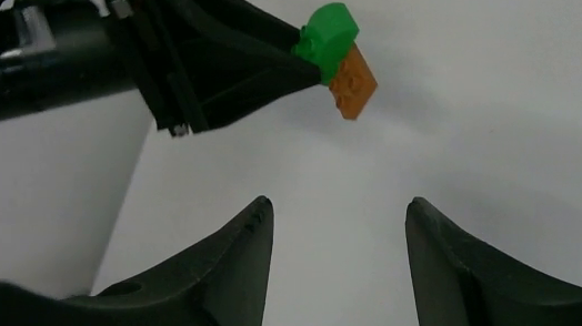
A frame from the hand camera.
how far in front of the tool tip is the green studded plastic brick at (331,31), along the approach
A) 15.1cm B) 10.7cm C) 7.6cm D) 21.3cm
A
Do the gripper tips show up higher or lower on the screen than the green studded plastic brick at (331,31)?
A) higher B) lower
B
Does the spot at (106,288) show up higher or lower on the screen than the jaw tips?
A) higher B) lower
B
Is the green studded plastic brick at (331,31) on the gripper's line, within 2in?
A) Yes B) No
A
